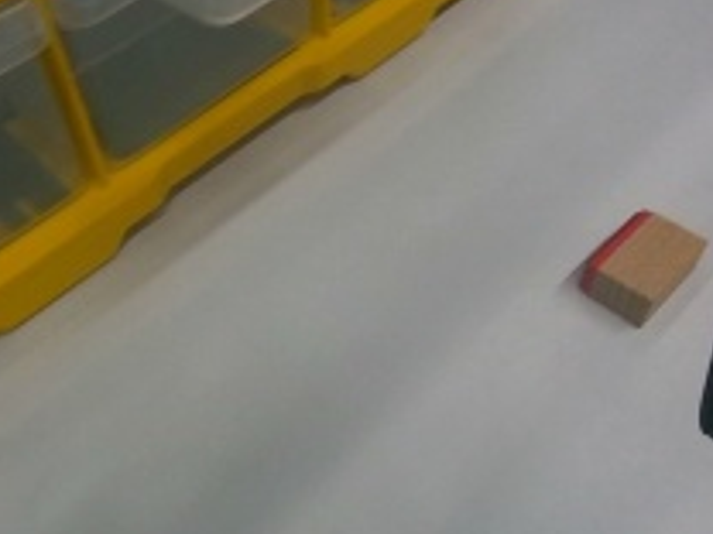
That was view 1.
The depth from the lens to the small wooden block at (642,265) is 25.8 centimeters.
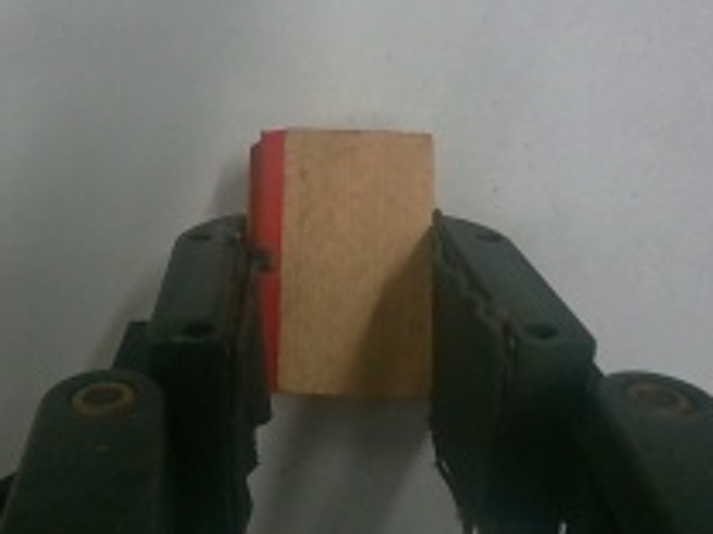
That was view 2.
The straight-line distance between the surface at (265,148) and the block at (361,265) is 1.8 centimeters.
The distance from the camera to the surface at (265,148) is 8.7 centimeters.
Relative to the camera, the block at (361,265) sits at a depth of 8.7 centimeters.
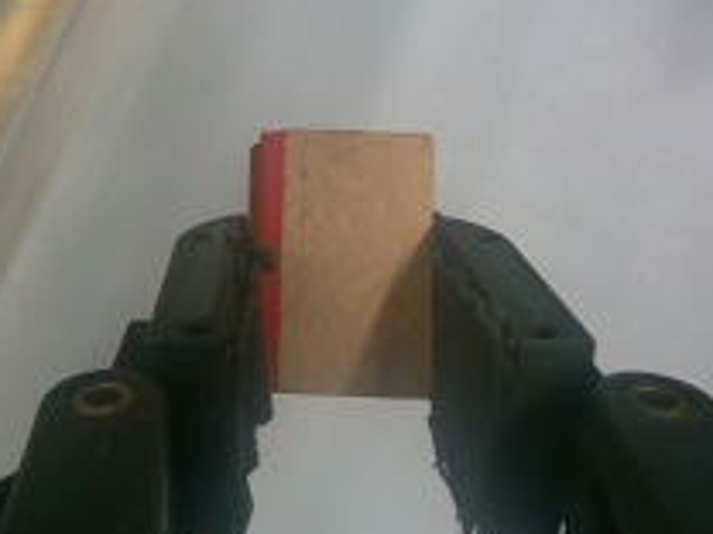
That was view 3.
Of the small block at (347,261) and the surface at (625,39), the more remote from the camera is the surface at (625,39).
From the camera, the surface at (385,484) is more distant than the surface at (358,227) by 15.7 centimeters.
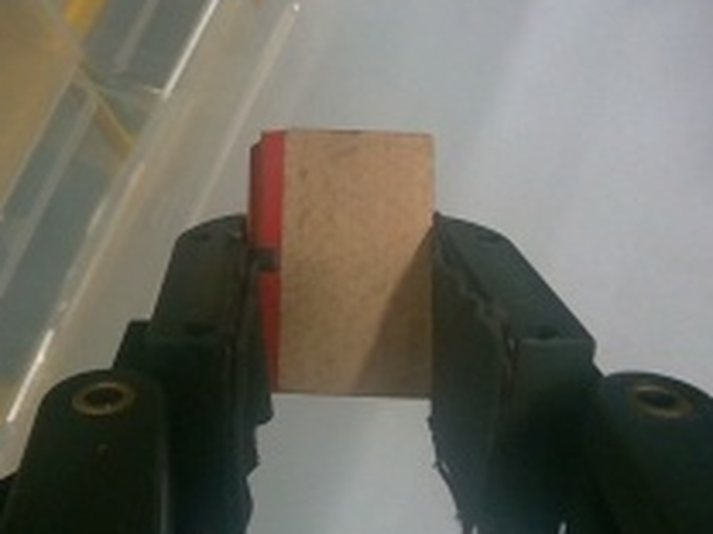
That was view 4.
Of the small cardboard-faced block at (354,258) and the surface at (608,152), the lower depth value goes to the small cardboard-faced block at (354,258).
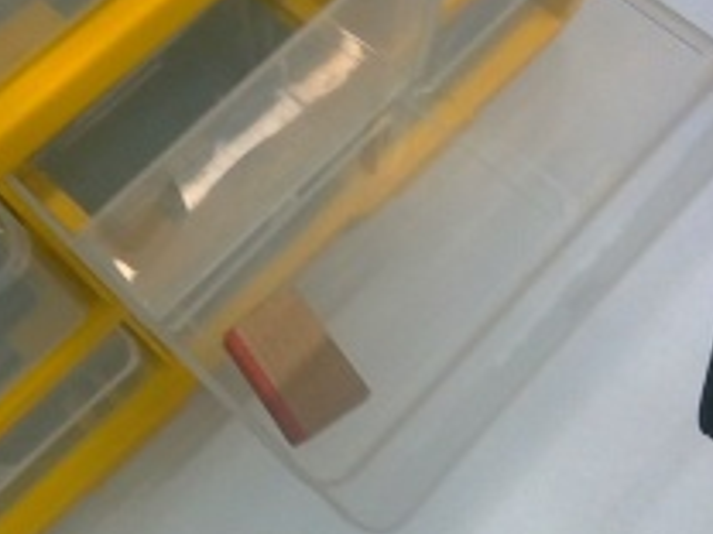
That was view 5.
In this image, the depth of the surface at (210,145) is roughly 15.3 centimeters.
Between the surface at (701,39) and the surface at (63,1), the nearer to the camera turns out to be the surface at (63,1).
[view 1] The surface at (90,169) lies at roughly 26.2 centimeters from the camera.
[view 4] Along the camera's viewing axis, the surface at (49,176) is 23.4 centimeters out.
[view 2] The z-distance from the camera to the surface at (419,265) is 8.8 centimeters.
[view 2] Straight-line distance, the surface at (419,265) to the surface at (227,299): 2.4 centimeters.
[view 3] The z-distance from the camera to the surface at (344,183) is 8.7 centimeters.
